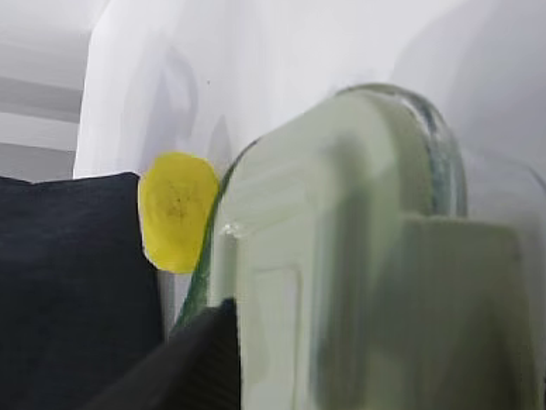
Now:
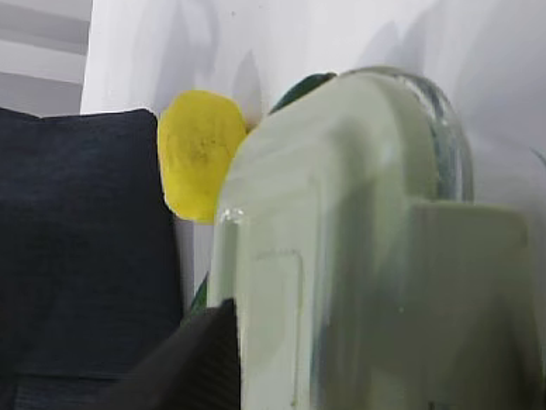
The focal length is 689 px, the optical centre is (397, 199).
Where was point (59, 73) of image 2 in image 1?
[53, 142]
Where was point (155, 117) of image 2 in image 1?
[138, 178]
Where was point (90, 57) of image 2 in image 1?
[82, 126]
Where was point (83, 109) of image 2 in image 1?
[75, 175]
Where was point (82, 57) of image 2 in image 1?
[75, 125]
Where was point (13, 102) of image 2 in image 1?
[8, 170]
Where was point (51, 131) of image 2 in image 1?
[43, 195]
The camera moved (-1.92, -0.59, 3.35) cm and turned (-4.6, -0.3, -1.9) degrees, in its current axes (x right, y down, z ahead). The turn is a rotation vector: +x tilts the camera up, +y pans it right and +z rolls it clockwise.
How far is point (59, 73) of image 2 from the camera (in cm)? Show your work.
Match in image 1: (53, 142)
Lens distortion: small
With the camera's turn undone = (53, 142) rotated by (4.6, 0.3, 1.9) degrees = (57, 75)
Shift in x = 57 − 59 = -2 px, too small to triangulate
Estimated depth ≈ 134.9 cm
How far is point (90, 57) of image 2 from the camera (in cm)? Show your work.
Match in image 1: (82, 126)
Lens distortion: small
With the camera's turn undone = (82, 126) rotated by (4.6, 0.3, 1.9) degrees = (86, 59)
Shift in x = 86 − 90 = -4 px, too small to triangulate
Estimated depth ≈ 90.8 cm
